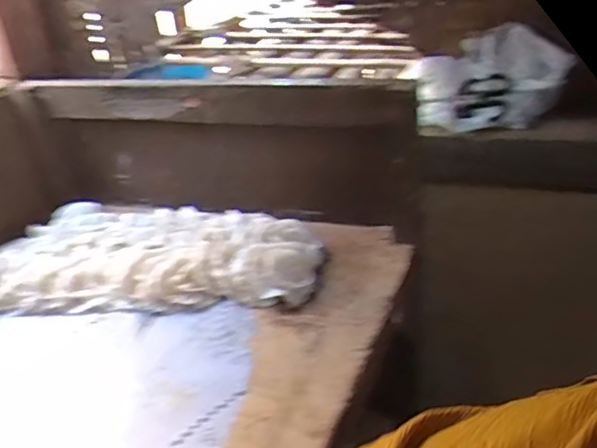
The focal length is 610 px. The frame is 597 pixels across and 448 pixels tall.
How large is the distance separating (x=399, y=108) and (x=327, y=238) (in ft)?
0.590

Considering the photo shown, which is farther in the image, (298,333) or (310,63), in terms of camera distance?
(310,63)

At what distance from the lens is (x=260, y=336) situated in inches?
22.91

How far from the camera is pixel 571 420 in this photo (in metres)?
0.247

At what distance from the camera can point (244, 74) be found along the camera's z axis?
98.1 cm

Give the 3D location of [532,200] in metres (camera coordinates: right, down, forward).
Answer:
(0.275, -0.028, 0.715)

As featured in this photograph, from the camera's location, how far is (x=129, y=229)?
2.485ft

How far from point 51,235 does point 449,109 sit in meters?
0.515

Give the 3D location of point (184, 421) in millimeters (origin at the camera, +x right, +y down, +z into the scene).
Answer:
(-93, 161, 494)

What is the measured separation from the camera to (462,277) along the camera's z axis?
80.9 centimetres

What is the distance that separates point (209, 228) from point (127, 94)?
0.209 metres

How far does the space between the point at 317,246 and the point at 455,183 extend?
0.629 feet

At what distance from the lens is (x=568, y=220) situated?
0.713 m

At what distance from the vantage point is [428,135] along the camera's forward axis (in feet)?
2.391

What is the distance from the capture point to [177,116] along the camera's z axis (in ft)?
2.531

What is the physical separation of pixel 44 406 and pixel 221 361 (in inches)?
6.14

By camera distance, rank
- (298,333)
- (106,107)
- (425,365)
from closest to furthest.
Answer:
(298,333) < (106,107) < (425,365)

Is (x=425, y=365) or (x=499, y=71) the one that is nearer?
(x=499, y=71)

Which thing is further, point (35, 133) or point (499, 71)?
point (35, 133)

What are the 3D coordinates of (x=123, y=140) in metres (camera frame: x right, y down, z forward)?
(-0.239, -0.114, 0.828)

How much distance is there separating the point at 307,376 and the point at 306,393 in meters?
0.018

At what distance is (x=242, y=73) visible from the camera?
98.2cm

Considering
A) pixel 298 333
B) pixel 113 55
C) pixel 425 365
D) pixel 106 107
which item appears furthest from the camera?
pixel 113 55
